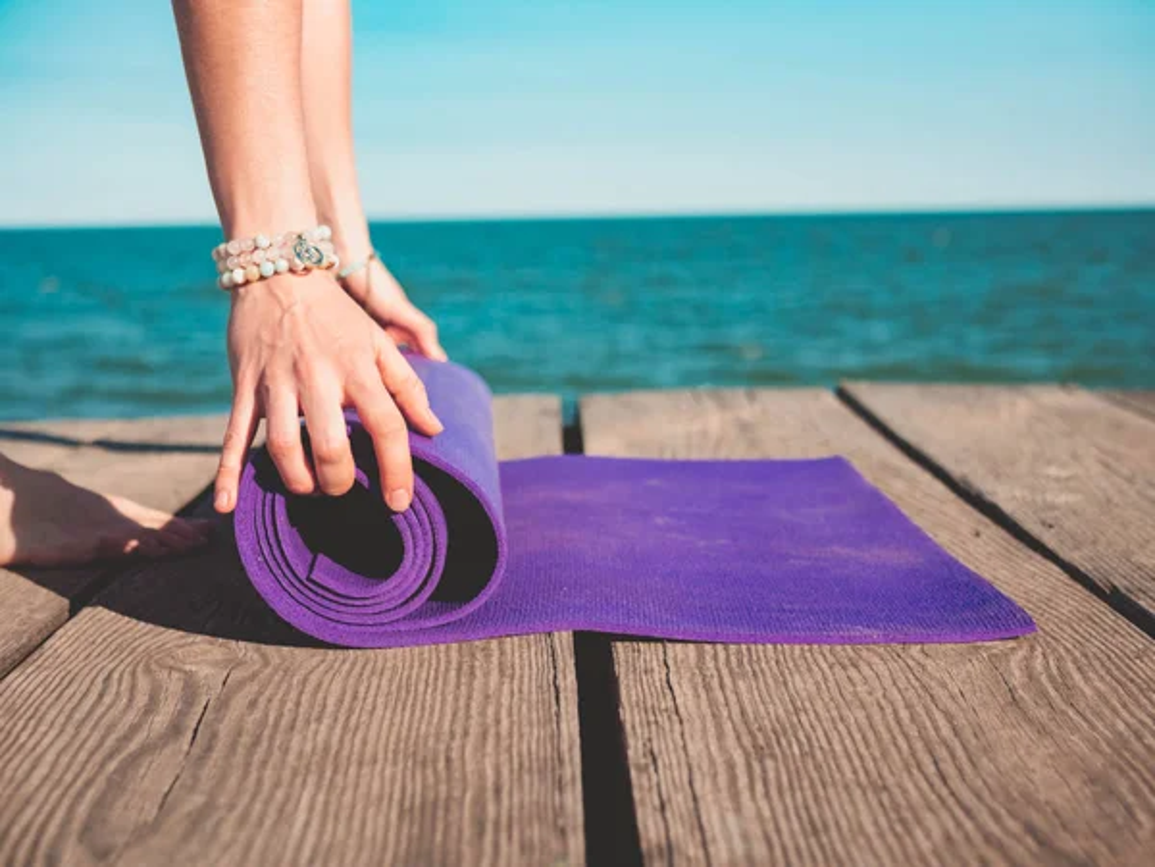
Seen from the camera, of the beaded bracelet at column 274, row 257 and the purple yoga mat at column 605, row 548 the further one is the purple yoga mat.
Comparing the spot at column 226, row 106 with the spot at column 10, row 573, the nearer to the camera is the spot at column 226, row 106.
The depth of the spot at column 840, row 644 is 81.3 cm.
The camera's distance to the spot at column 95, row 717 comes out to 74.7 cm.
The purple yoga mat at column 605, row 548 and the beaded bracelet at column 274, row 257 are 29.4 cm apart.
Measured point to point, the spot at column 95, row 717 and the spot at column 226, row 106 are 34.9 cm apart.
